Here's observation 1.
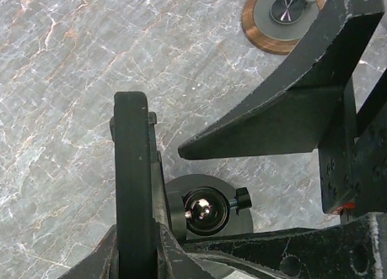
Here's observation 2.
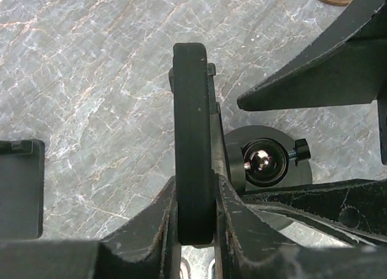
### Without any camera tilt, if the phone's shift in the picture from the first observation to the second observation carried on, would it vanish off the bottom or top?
Top

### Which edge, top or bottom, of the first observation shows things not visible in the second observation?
Top

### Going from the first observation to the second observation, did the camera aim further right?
No

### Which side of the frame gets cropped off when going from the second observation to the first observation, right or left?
Left

